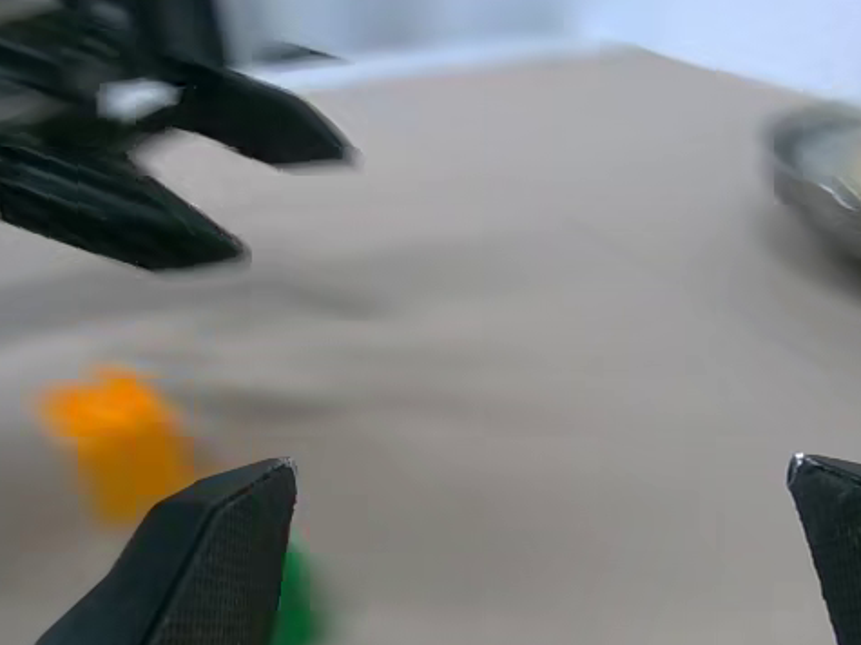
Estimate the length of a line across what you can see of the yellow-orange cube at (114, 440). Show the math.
True size ≈ 3.1 cm
Endpoints: (77, 463), (172, 407)
Apparent size = √((172 − 77)² + (463 − 407)²) = 110 px
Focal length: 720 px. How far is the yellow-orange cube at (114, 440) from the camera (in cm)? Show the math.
Depth = focal length × true size ÷ apparent size = 720 × 3.1 ÷ 110 = 20.3 cm
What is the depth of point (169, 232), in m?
0.19
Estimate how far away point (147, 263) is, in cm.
20.0
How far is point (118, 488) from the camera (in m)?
0.22
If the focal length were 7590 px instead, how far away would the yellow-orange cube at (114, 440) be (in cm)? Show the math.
Depth = focal length × true size ÷ apparent size = 7590 × 3.1 ÷ 110 = 213.9 cm
